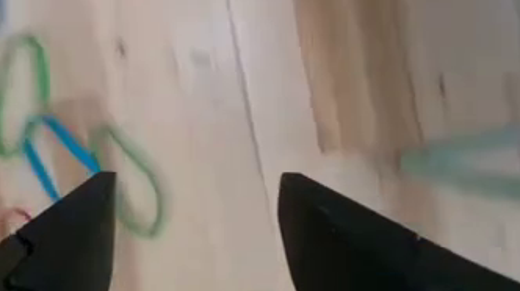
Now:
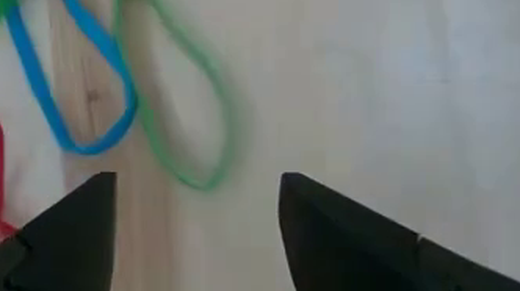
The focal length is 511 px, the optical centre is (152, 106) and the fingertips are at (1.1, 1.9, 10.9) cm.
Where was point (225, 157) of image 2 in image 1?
[159, 218]
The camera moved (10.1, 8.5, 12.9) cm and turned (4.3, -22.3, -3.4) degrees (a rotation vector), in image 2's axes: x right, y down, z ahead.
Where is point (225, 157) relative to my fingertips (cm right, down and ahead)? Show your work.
Same point in image 1: (159, 218)
Lens distortion: small
With the camera's turn undone = (159, 218) rotated by (-4.3, 22.3, 3.4) degrees = (363, 277)
Parallax in x = 363 - 225 = 138 px
Pixels from centre = 363 - 152 = 211 px
Depth = (focal length * move right - pixels from centre * move ahead) / parallax = (511 * 10.1 - 211 * 12.9) / 138 = (5161.1 - 2721.9) / 138 = 2439.2 / 138 = 17.7 cm
Right of the camera = (x - centre x) * depth / focal length = (225 - 152) * 17.7 / 511 = 2.5 cm
Down from the camera = (y - centre y) * depth / focal length = (157 - 106) * 17.7 / 511 = 1.8 cm
Offset = (right, down, depth) - fingertips = (2.5, 1.8, 17.7) - (1.1, 1.9, 10.9) = (1.4, -0.1, 6.8) cm
Between the fingers? no
